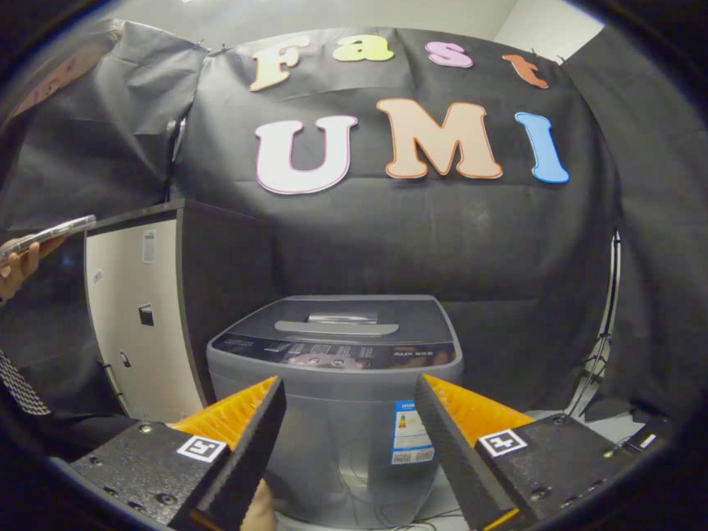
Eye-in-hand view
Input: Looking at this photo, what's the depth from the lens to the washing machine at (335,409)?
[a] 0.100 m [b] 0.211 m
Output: b
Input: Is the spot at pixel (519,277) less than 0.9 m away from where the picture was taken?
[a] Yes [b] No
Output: a
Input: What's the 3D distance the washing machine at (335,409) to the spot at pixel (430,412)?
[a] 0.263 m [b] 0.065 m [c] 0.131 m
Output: c
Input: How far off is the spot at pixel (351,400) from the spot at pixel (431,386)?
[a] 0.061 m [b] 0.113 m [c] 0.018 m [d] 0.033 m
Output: b
